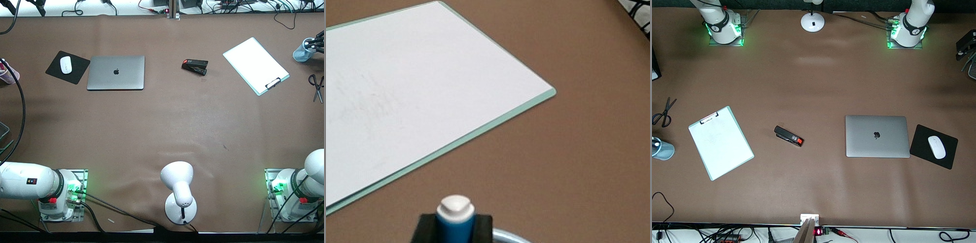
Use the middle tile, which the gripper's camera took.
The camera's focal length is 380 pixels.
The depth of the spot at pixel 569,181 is 33 centimetres.
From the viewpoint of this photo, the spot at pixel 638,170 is 35 centimetres away.
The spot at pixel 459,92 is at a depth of 38 centimetres.
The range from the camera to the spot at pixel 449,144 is 33 centimetres.
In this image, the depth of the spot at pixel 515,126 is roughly 36 centimetres.
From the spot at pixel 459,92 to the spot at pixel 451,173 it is 10 centimetres.
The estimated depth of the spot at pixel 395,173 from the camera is 30 centimetres.
